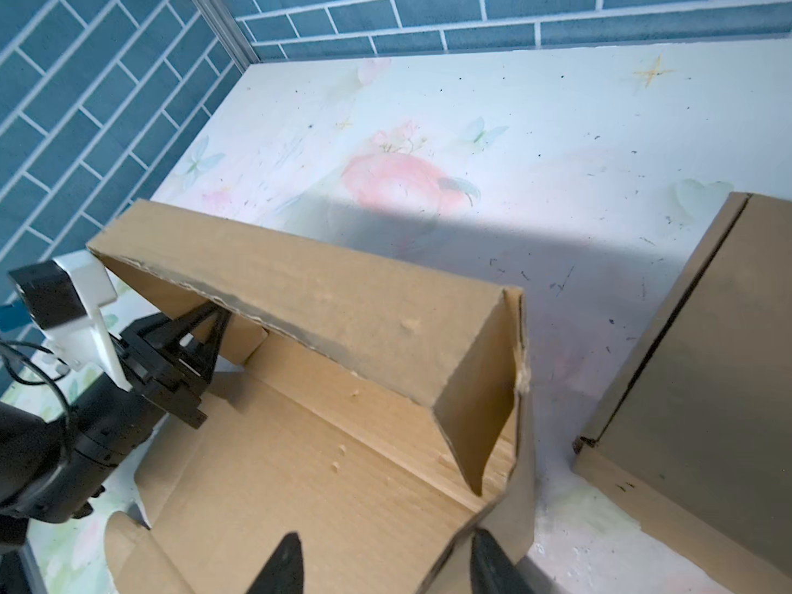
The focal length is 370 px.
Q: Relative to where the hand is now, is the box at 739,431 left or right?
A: right
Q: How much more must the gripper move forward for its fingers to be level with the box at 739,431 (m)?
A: 0.069
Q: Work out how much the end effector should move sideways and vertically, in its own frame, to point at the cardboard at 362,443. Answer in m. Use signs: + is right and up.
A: (-0.011, -0.115)
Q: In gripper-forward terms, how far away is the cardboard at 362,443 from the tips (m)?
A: 0.167
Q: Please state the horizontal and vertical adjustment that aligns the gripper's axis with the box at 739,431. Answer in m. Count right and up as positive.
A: (0.166, -0.023)
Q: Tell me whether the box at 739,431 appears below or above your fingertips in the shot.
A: above
